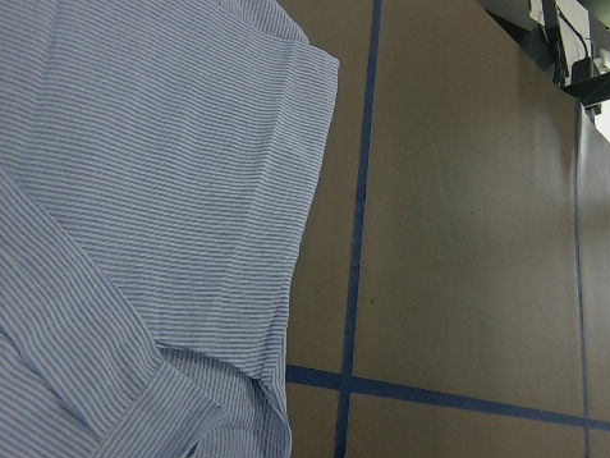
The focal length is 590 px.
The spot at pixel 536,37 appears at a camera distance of 0.889m.
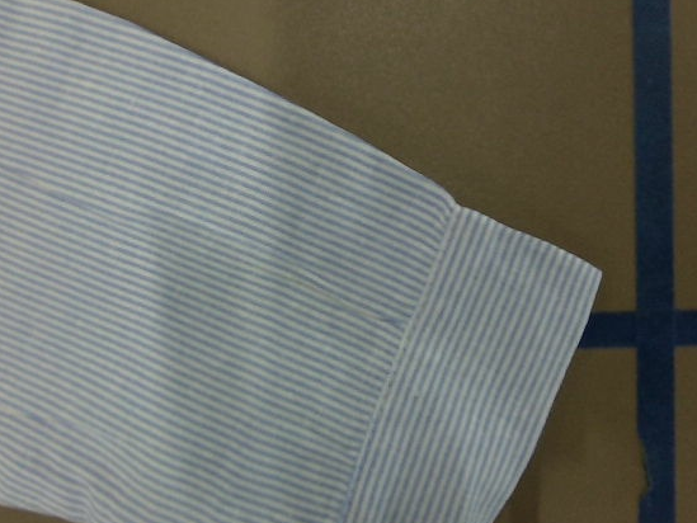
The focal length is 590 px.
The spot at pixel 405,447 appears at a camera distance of 0.159m.
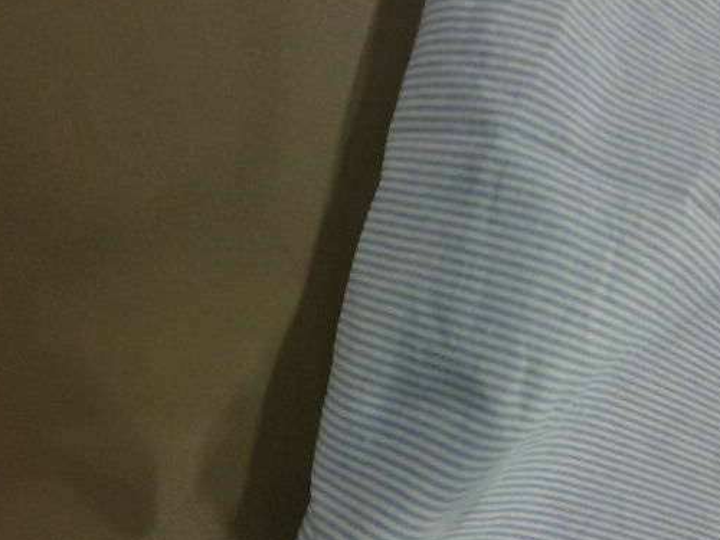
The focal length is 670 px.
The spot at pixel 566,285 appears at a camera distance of 0.168m.
